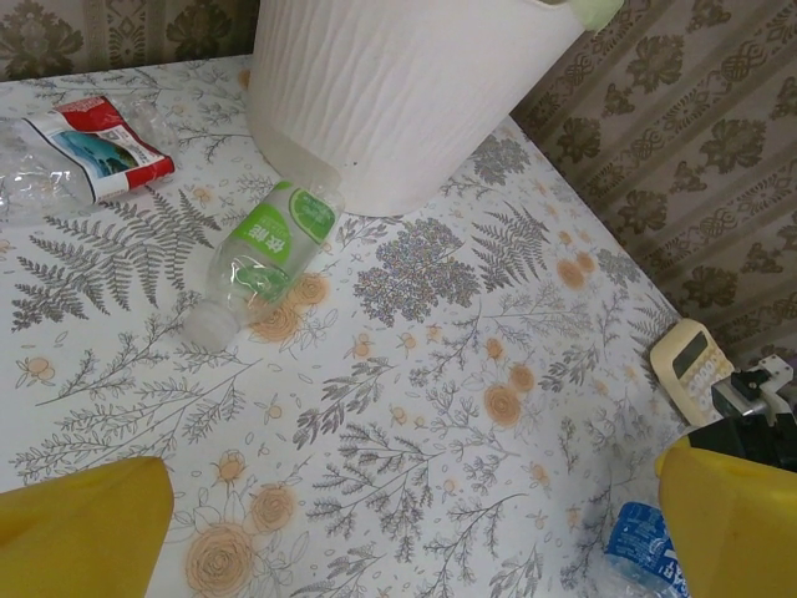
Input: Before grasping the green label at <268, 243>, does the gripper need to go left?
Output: Yes
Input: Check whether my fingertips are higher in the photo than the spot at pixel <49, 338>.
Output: No
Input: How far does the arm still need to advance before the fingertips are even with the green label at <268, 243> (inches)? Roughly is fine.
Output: 10 in
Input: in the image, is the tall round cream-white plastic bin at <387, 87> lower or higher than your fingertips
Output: Higher
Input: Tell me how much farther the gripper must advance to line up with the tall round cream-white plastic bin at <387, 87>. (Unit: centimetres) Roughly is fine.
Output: 31 cm
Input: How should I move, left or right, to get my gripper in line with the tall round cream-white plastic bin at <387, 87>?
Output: Left
